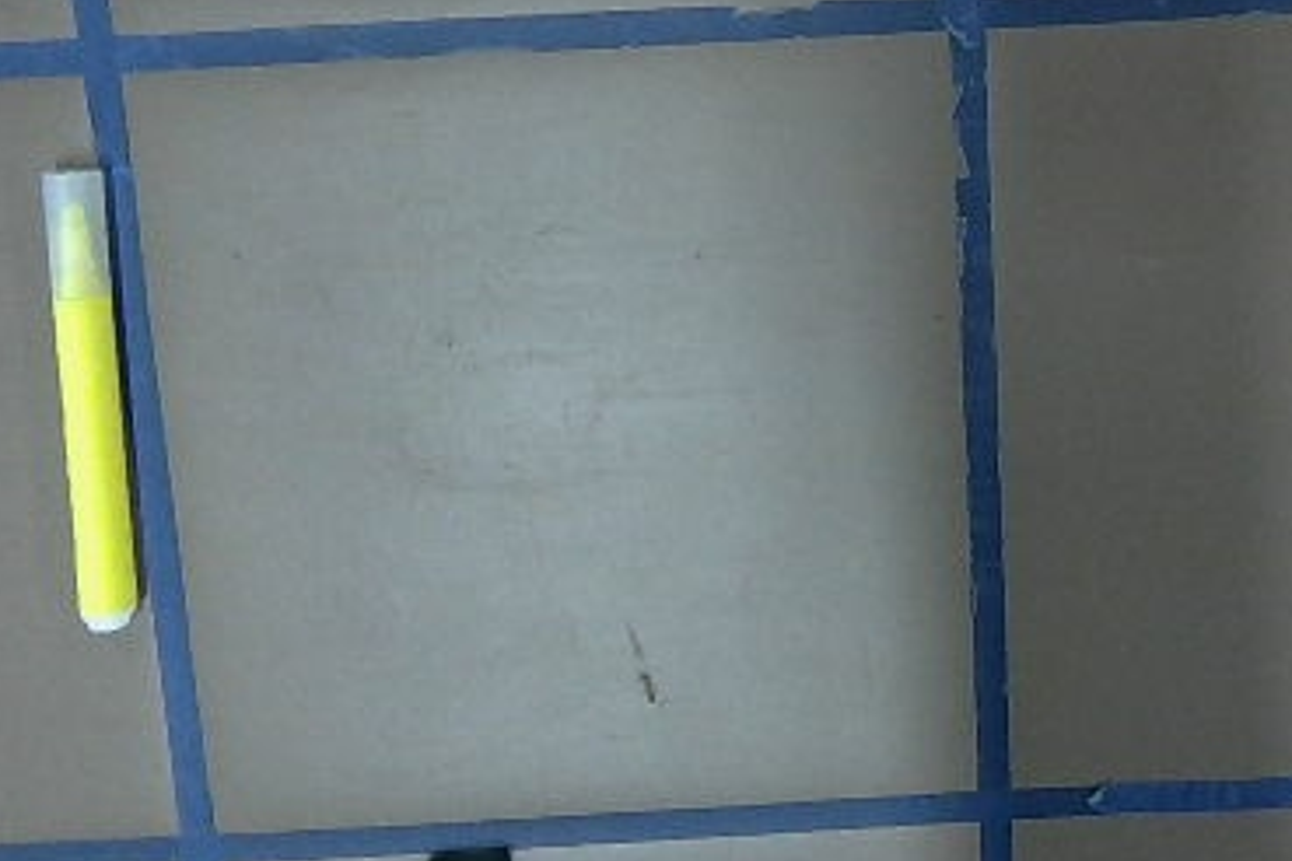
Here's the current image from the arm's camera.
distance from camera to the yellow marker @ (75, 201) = 17.8 in
